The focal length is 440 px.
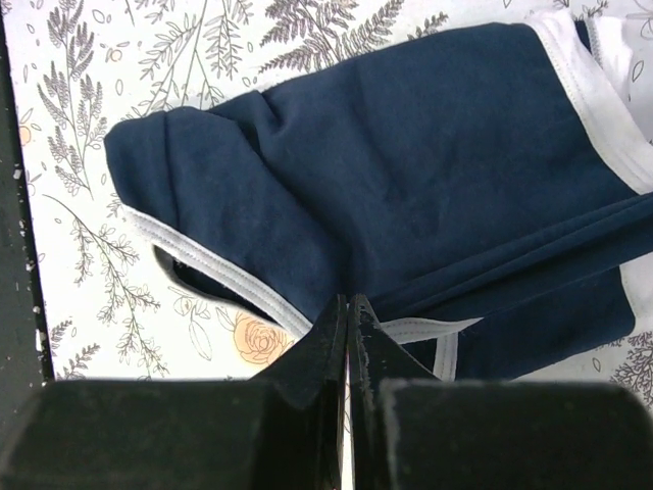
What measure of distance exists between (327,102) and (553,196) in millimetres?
101

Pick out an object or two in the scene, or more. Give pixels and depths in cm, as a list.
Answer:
- navy underwear [403, 174]: 18.1 cm

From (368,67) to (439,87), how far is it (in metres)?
0.031

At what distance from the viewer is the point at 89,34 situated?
234 millimetres

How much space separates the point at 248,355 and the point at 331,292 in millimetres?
61

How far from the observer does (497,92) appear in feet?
0.573

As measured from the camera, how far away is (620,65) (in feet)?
0.581

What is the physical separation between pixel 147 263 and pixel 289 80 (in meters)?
0.113

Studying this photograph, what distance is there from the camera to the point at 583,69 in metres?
0.171

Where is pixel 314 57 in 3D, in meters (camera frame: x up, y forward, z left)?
(0.087, 0.207, 0.005)

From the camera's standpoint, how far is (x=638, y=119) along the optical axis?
0.575 ft

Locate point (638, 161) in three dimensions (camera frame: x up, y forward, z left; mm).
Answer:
(33, 167, -123)

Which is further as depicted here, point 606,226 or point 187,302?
point 187,302

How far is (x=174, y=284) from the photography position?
0.211 meters

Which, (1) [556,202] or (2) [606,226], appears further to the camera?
(1) [556,202]

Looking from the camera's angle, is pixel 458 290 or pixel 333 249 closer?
pixel 458 290

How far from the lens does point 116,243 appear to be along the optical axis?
22.7cm

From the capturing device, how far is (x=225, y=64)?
21.7 cm
